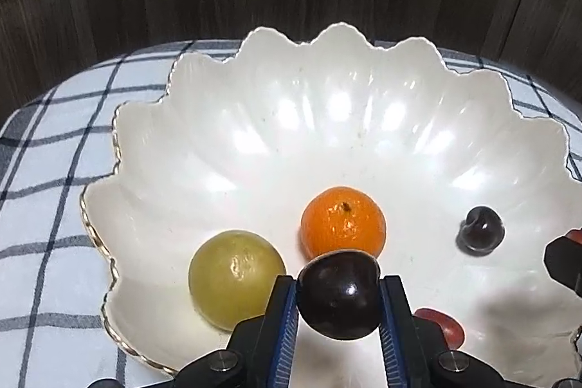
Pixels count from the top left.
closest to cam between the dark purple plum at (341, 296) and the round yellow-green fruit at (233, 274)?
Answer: dark purple plum
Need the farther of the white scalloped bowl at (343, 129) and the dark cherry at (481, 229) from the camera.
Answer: white scalloped bowl
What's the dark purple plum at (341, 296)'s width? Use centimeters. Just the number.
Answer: 2.5
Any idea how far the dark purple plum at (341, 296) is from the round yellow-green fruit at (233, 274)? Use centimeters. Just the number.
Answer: 7.2
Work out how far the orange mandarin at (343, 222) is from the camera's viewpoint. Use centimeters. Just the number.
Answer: 20.0
